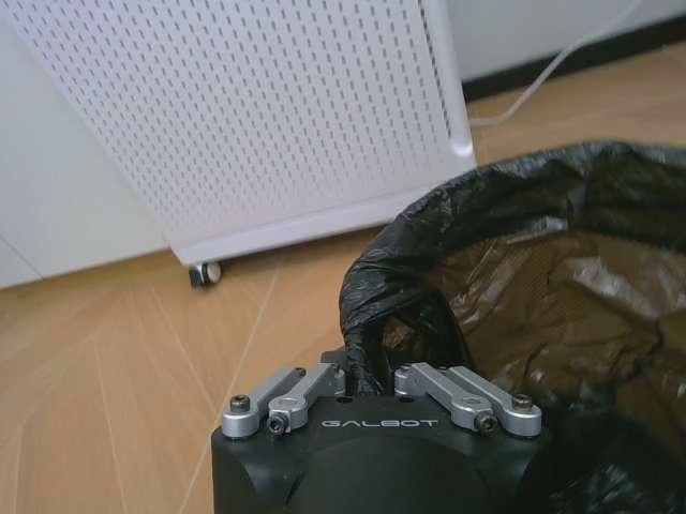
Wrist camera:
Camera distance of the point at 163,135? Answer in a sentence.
From where the picture was taken, the point at 163,135 is about 0.628m away.
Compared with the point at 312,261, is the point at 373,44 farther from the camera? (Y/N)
N
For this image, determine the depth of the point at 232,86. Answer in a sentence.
The estimated depth of the point at 232,86 from the camera is 0.567m.
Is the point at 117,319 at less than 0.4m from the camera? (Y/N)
N
